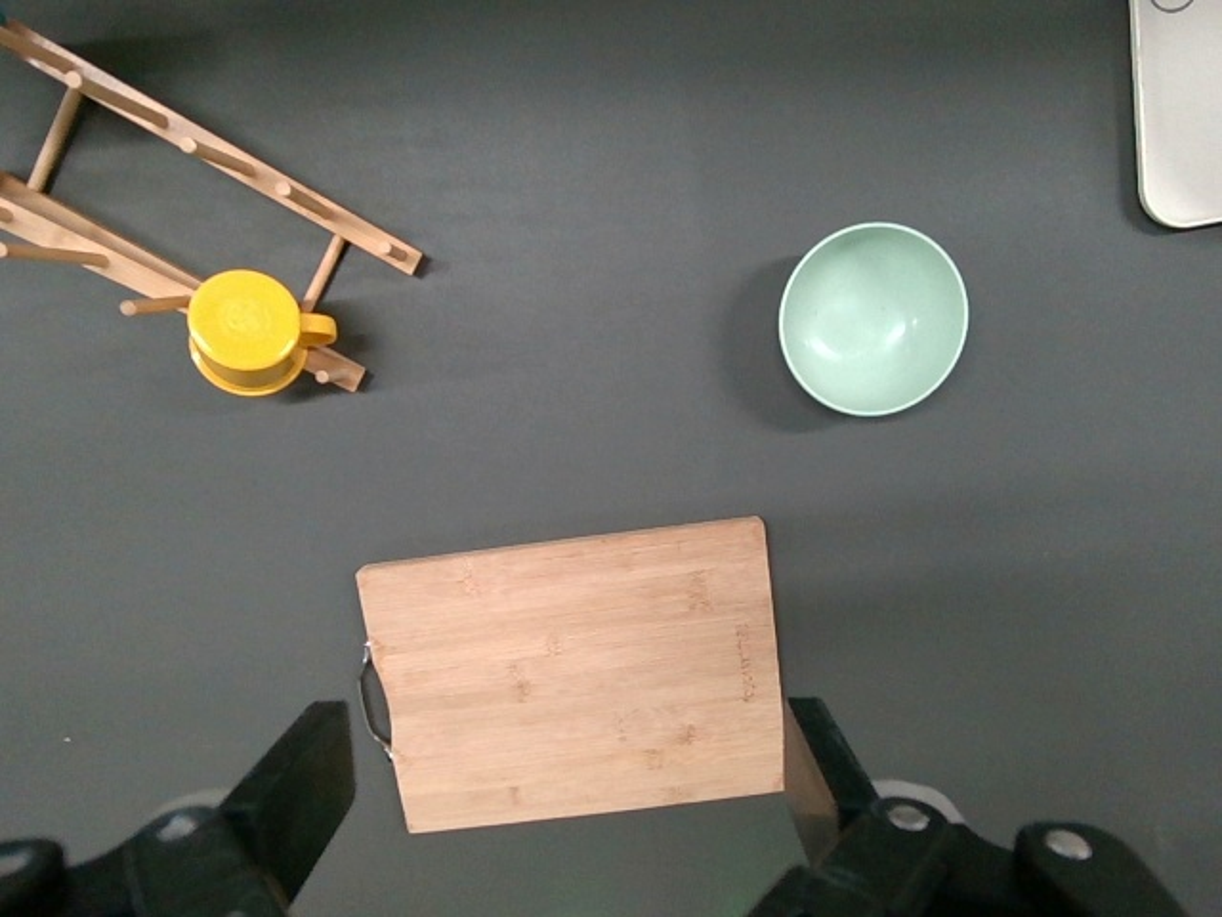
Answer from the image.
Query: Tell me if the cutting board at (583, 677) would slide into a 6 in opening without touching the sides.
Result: Nope
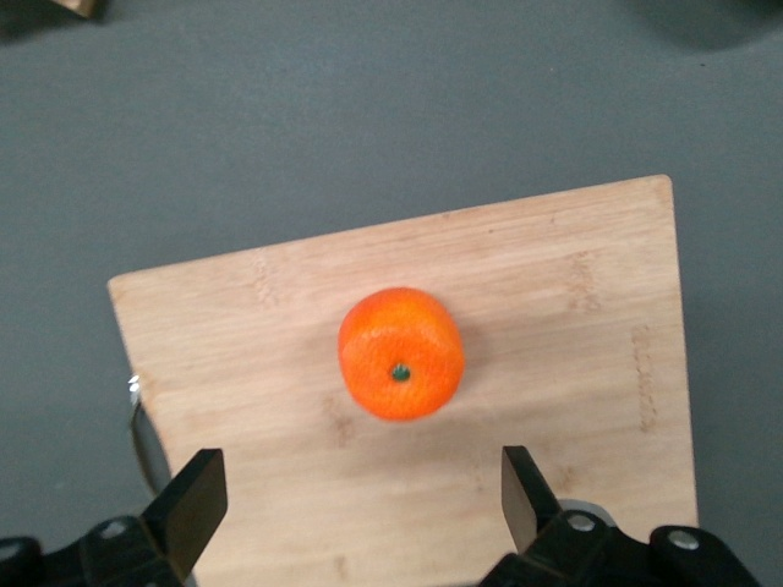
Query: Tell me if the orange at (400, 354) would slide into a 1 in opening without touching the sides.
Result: Nope
